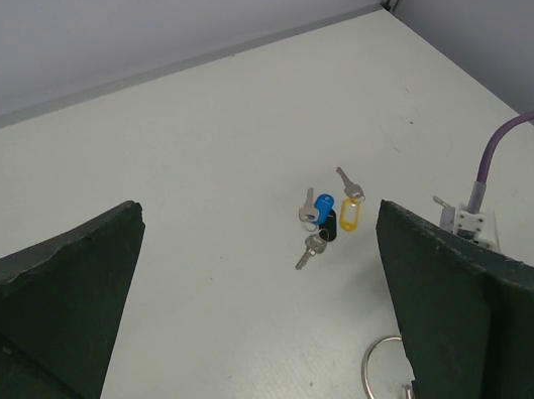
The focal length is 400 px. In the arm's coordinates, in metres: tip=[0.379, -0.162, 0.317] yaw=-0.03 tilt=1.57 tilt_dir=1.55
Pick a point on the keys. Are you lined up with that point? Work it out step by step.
Keys: at (326, 213)
Where the gripper would land, going straight down: (206, 375)
Offset right in the picture ≈ 0.131 m
Offset up in the picture ≈ 0.192 m
Picture right, in the arm's axes = (cos(yaw), sin(yaw)) = (cos(-0.03), sin(-0.03)) = (1.000, -0.030)
Picture up, in the arm's axes = (-sin(yaw), cos(yaw)) = (0.030, 1.000)
Move = offset right × picture right + offset up × picture up = 0.131 × (1.000, -0.030) + 0.192 × (0.030, 1.000) = (0.137, 0.188) m
Target = tip + move = (0.379, -0.162) + (0.137, 0.188) = (0.516, 0.026) m
Length of the move = √(0.137² + 0.188²) = 0.233 m
Lined up (within 0.02 m)? 0.233 ≥ 0.02, so no
